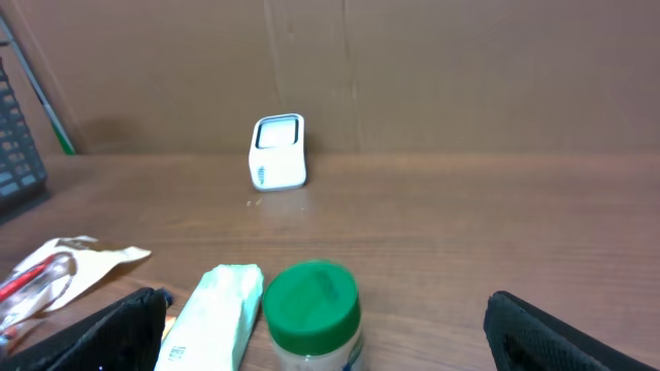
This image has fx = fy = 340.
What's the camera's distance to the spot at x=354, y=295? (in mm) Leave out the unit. 222
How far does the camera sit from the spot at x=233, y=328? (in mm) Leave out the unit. 282
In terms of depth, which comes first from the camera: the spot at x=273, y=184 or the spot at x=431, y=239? spot at x=431, y=239
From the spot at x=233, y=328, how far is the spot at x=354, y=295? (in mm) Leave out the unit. 124
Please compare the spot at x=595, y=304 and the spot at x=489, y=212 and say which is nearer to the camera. spot at x=595, y=304
